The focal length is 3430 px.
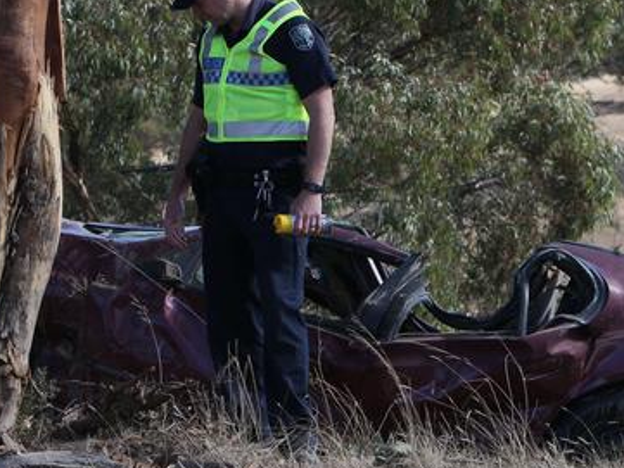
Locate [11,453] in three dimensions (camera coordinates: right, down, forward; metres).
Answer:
(-0.86, 0.63, 9.82)

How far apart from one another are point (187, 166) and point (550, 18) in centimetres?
2490

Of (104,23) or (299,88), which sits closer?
(299,88)

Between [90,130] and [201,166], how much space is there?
19.0 meters

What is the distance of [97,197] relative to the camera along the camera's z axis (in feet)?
108

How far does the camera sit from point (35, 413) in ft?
39.9

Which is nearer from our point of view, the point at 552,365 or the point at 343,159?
the point at 552,365

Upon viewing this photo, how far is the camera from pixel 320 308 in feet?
47.9

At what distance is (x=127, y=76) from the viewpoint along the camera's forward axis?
28703 mm

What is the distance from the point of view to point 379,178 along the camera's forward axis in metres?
33.4

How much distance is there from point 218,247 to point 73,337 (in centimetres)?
177

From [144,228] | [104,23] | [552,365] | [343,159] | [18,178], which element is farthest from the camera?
[343,159]

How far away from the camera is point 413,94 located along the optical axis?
33245mm

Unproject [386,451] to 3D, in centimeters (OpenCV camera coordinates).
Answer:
(24, 69, 1090)

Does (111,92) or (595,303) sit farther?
(111,92)

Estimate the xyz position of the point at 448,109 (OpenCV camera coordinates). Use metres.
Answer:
(1.33, -1.21, 33.40)

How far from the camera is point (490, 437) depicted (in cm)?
1170

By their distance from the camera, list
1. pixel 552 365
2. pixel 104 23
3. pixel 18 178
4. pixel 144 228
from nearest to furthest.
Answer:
pixel 18 178, pixel 552 365, pixel 144 228, pixel 104 23

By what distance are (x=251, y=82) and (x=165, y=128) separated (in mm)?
25467

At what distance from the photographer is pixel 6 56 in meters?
10.3

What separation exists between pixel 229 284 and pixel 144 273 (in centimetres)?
161

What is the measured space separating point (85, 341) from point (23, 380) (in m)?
2.47

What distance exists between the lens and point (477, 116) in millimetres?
33995
